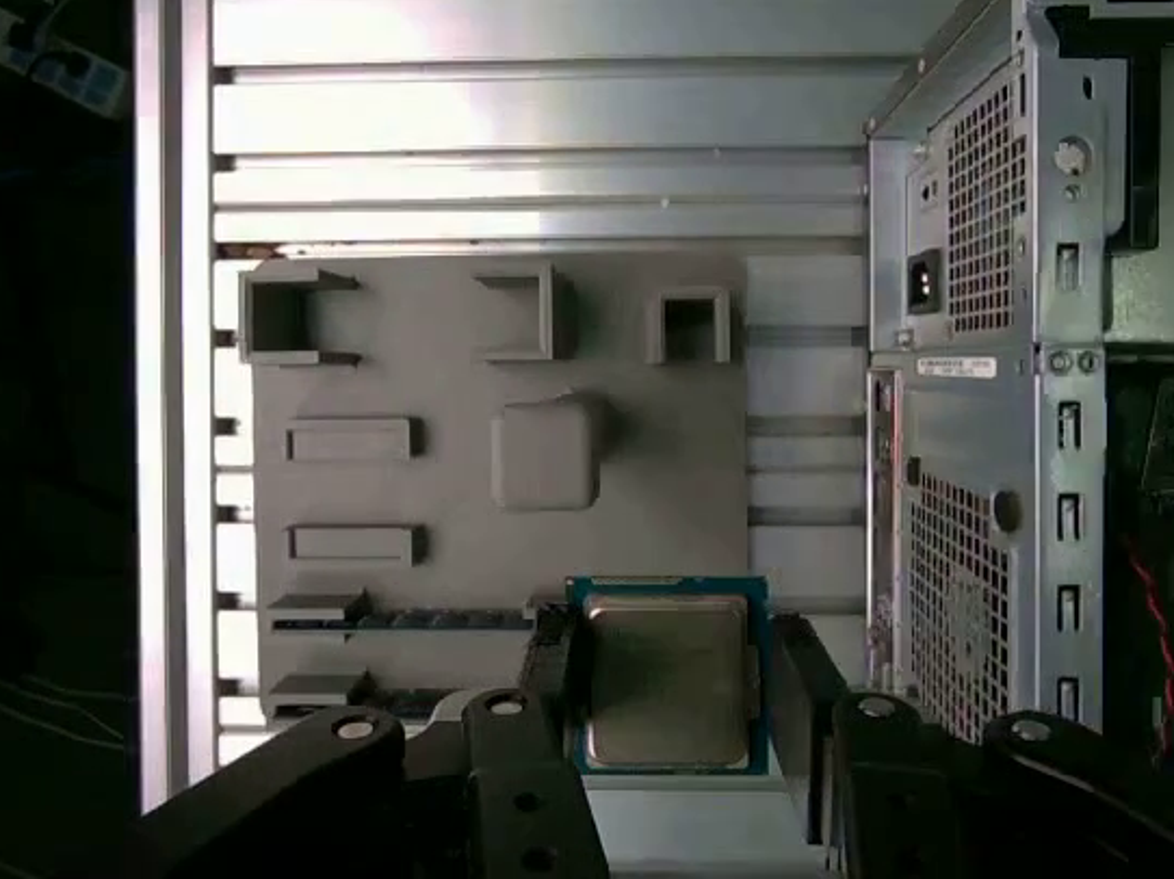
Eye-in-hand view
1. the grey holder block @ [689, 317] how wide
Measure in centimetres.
Approx. 3.2 cm.
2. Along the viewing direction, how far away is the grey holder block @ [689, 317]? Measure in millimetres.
Approx. 363 mm.
